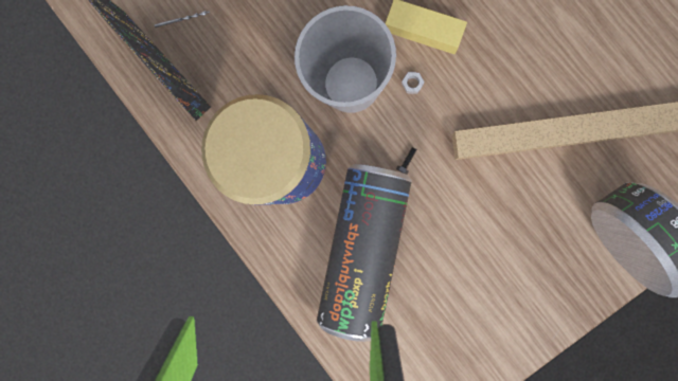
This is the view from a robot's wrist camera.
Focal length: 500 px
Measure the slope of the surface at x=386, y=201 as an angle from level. 21 deg.
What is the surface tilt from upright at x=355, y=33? 8 deg.
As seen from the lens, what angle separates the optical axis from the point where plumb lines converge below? 5 deg.
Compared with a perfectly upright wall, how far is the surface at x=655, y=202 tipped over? 47 deg.
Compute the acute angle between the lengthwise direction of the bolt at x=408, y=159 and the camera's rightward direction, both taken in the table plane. 61 deg.
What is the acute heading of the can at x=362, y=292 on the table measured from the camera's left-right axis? 78 deg.
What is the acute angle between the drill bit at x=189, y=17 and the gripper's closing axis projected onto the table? 15 deg.
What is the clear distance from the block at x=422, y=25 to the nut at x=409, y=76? 2.7 cm.
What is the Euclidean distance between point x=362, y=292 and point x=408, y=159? 12.0 cm.
